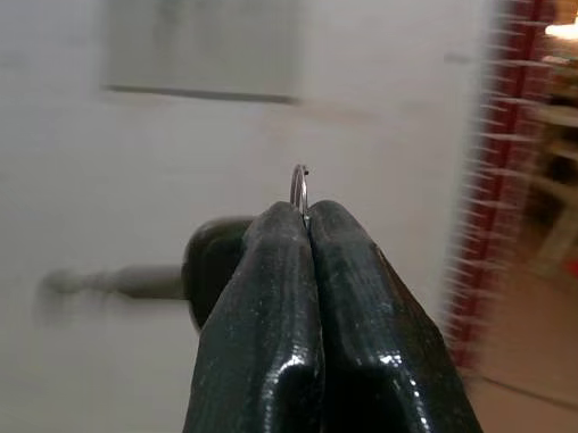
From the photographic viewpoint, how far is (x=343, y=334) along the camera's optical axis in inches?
2.46

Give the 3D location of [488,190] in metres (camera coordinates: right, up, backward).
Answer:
(0.318, 0.042, -0.756)

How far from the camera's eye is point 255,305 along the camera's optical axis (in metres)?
0.063

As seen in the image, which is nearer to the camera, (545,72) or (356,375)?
(356,375)

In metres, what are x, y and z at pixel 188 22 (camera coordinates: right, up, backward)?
(-0.151, 0.292, -0.675)

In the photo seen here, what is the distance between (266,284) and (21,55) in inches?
33.57

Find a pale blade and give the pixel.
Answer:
[155,279]

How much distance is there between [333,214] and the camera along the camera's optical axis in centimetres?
8.9

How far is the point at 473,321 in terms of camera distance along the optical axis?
82.0 cm

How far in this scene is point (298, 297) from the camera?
64mm

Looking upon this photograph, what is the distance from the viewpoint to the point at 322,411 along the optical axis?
6.4cm

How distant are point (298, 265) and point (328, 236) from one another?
10 millimetres

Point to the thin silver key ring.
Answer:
[299, 189]

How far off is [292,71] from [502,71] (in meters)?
0.318

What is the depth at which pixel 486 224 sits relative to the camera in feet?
2.525

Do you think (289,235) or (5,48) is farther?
(5,48)

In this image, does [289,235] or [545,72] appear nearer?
[289,235]

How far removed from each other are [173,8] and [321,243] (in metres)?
0.694

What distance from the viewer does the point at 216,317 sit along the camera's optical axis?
65 mm
